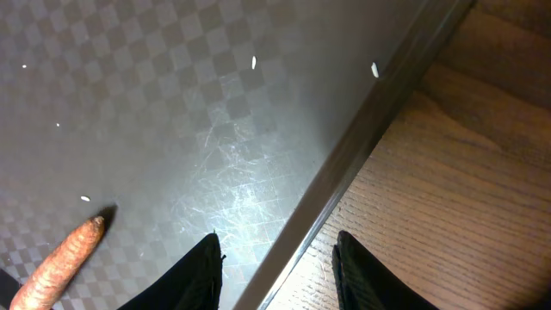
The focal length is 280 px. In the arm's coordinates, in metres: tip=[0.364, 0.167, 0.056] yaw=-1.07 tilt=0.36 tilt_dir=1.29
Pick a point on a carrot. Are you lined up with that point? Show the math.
Carrot: pixel (37, 296)
Where the gripper would land: (303, 196)
Gap right in the image: about -0.196 m
Gap up in the image: about -0.093 m
Image right, in the arm's axes = (cos(yaw), sin(yaw)) = (cos(-1.07), sin(-1.07)) = (0.480, -0.877)
Image up, in the arm's axes = (-sin(yaw), cos(yaw)) = (0.877, 0.480)
Move = gap right * image right + gap up * image up = -0.196 * (0.480, -0.877) + (-0.093) * (0.877, 0.480) = (-0.176, 0.127) m
Target = tip + move = (0.364, 0.167) + (-0.176, 0.127) = (0.188, 0.294) m
Distance to move = sqrt((-0.176)^2 + 0.127^2) = 0.217 m
Lined up (within 0.02 m)? 0.217 >= 0.02, so no
